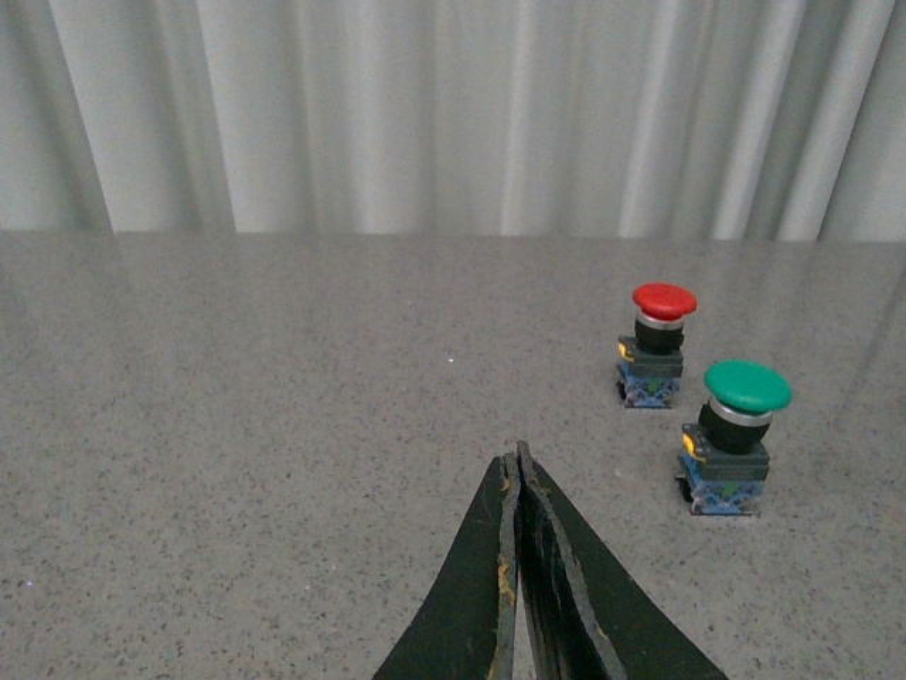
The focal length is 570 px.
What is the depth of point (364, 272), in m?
0.58
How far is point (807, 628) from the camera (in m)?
0.24
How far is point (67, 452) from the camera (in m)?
0.33
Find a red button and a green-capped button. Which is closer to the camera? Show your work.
Red button: pixel (661, 301), depth ≈ 34.2 cm
Green-capped button: pixel (746, 386), depth ≈ 26.2 cm
Comparison: 26.2 < 34.2
Answer: green-capped button
